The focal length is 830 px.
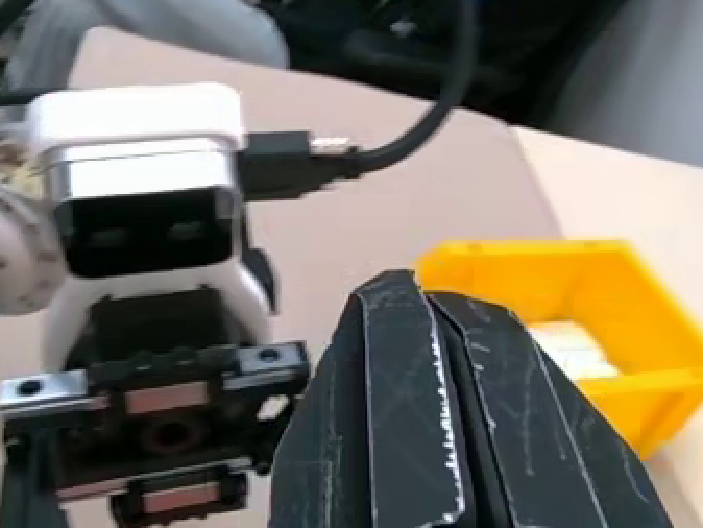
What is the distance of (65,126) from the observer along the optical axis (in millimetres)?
179

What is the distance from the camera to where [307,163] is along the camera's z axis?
223 millimetres

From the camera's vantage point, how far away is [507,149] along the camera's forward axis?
0.759m

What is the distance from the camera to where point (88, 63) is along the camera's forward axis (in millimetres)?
641

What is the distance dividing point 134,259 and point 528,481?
0.462ft

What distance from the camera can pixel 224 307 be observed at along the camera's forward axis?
0.683 ft

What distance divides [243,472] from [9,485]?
0.059 m

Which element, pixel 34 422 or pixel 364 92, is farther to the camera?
pixel 364 92

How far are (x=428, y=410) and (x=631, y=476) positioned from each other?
1.7cm

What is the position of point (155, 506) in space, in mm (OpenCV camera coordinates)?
(-50, 62, 213)

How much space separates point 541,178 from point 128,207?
0.600 meters

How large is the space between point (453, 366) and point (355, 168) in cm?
16.4

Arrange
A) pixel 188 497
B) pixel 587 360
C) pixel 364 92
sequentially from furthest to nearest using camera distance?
pixel 364 92 → pixel 587 360 → pixel 188 497

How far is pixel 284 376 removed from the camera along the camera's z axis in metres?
0.204

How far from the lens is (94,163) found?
0.177m

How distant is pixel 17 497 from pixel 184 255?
0.220ft

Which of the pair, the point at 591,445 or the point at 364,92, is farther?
the point at 364,92

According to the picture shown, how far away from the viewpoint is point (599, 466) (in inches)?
2.54

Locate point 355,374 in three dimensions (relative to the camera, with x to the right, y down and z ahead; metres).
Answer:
(0.000, 0.010, 0.073)

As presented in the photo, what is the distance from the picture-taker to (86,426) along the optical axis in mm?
194

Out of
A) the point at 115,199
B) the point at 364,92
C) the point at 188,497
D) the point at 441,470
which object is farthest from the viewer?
the point at 364,92

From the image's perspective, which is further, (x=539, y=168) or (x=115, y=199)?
(x=539, y=168)

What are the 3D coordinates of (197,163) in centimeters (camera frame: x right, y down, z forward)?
(-3.4, -2.2, 18.2)
